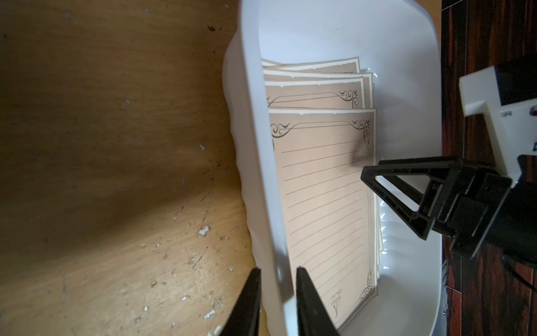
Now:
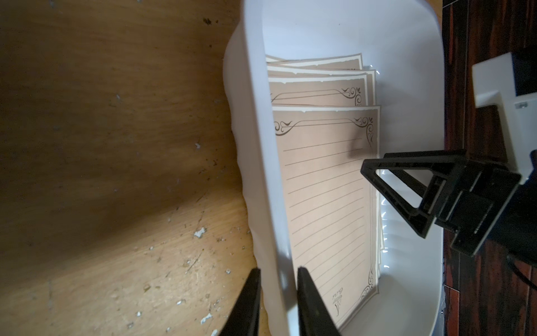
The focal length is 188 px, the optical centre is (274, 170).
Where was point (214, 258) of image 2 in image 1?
[217, 256]
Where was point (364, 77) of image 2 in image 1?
[361, 80]
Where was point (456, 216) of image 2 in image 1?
moved
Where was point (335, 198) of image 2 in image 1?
[336, 198]
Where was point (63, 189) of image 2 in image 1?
[76, 189]
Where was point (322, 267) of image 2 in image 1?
[320, 268]
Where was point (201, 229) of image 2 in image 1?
[205, 228]
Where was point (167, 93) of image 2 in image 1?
[173, 97]
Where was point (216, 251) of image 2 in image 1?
[219, 249]
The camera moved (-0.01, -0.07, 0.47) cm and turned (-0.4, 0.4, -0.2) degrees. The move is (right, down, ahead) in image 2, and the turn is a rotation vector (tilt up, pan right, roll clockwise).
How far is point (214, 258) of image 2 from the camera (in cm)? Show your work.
Same point in image 1: (217, 256)
Lens distortion: small
With the camera's turn undone = (217, 256) rotated by (0.4, -0.4, 0.2) degrees = (215, 254)
Shift in y = 254 - 258 = -4 px, too small to triangulate
Depth by eye ~ 13.7 cm
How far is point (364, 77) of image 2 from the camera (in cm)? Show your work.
Same point in image 1: (361, 80)
Lens distortion: small, but non-square pixels can throw off triangulation
Depth by eye ~ 20.7 cm
